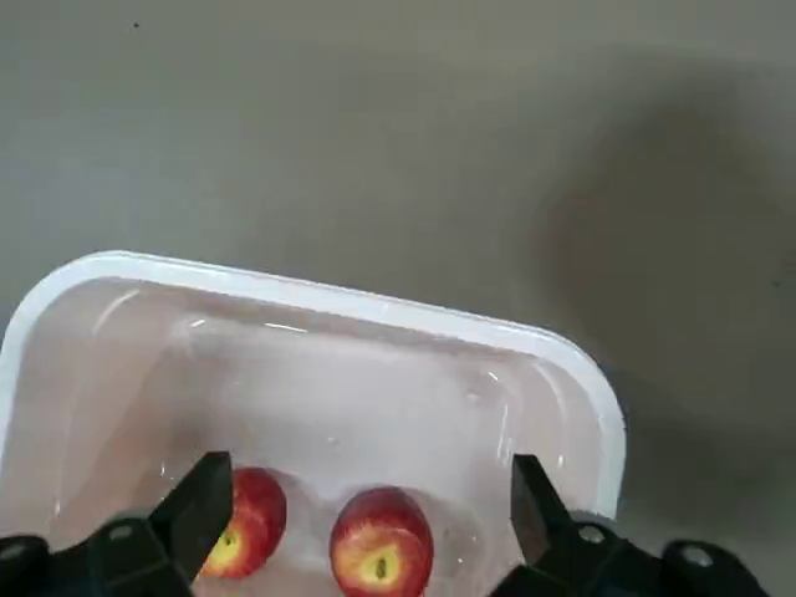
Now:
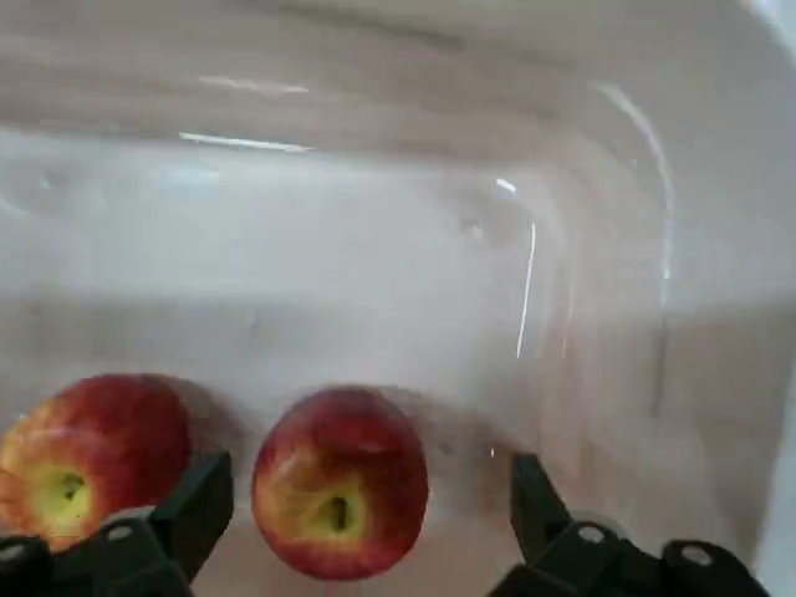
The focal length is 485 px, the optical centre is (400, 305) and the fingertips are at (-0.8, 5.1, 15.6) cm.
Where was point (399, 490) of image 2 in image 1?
[417, 556]
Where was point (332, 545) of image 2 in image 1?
[375, 587]
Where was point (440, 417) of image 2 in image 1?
[443, 512]
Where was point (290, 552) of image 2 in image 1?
[351, 590]
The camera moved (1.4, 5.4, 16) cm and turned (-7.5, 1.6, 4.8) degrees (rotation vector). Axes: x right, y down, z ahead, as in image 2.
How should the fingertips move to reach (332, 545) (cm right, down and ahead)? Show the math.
In image 1: (375, 587)
Lens distortion: small
Corrected for the turn = (375, 587) rotated by (7.5, -1.6, -4.8) degrees = (383, 510)
Parallax in x = 383 - 332 = 51 px
Pixels from centre = 383 - 400 = -17 px
Depth = (focal length * move right - pixels from centre * move ahead) / parallax = (485 * 1.4 - (-17) * 16) / 51 = (679 - (-272)) / 51 = 951 / 51 = 18.6 cm
Right of the camera = (x - centre x) * depth / focal length = (332 - 400) * 18.6 / 485 = -2.6 cm
Down from the camera = (y - centre y) * depth / focal length = (545 - 305) * 18.6 / 485 = 9.2 cm
From the fingertips = (right, down, depth) - fingertips = (-2.6, 9.2, 18.6) - (-0.8, 5.1, 15.6) = (-1.8, 4.1, 3.0) cm
Is that point where the fingertips would close? no
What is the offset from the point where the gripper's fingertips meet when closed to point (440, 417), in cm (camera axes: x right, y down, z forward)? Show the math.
In image 1: (443, 512)
Lens distortion: small
Corrected for the turn = (443, 512) rotated by (7.5, -1.6, -4.8) degrees = (442, 437)
Parallax in y = 437 - 417 = 20 px
Pixels from centre = 437 - 305 = 132 px
Depth = (focal length * move down - pixels from centre * move ahead) / parallax = (485 * 5.4 - 132 * 16) / 20 = (2619 - 2112) / 20 = 507 / 20 = 25.4 cm
Right of the camera = (x - centre x) * depth / focal length = (440 - 400) * 25.4 / 485 = 2.1 cm
Down from the camera = (y - centre y) * depth / focal length = (417 - 305) * 25.4 / 485 = 5.9 cm
From the fingertips = (right, down, depth) - fingertips = (2.1, 5.9, 25.4) - (-0.8, 5.1, 15.6) = (2.9, 0.8, 9.8) cm
Is that point where the fingertips would close? no
